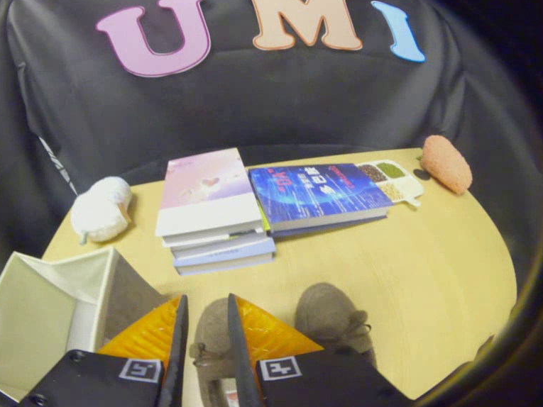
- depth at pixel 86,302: 27.5 centimeters
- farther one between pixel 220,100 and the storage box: Pixel 220,100
